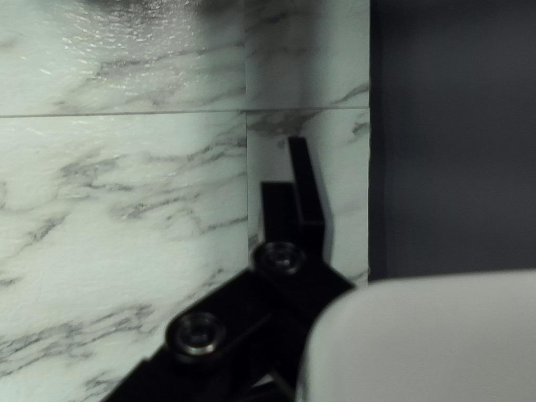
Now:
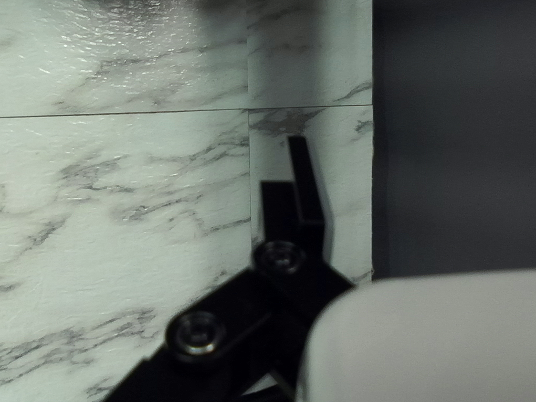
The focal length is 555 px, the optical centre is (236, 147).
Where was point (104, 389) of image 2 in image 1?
[102, 382]
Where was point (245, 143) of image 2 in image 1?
[243, 144]
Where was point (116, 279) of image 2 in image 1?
[114, 276]
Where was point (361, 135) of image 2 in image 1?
[358, 137]
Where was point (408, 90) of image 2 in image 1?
[405, 93]
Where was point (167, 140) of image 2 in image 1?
[165, 140]
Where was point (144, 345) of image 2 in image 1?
[142, 340]
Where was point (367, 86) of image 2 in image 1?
[364, 89]
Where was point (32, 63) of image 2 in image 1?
[33, 64]
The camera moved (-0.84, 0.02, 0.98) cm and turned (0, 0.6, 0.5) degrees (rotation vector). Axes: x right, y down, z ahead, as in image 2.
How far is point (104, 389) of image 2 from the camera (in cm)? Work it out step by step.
In image 1: (102, 382)
Lens distortion: small
With the camera's turn undone = (102, 382) rotated by (0, -0.6, -0.5) degrees = (98, 384)
Parallax in x = 98 - 104 = -6 px, too small to triangulate
Estimated depth: about 46.6 cm
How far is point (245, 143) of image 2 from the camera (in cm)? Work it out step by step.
In image 1: (243, 144)
Lens distortion: small
With the camera's turn undone = (243, 144) rotated by (0, -0.6, -0.5) degrees = (237, 144)
Parallax in x = 237 - 245 = -8 px, too small to triangulate
Estimated depth: about 52.1 cm
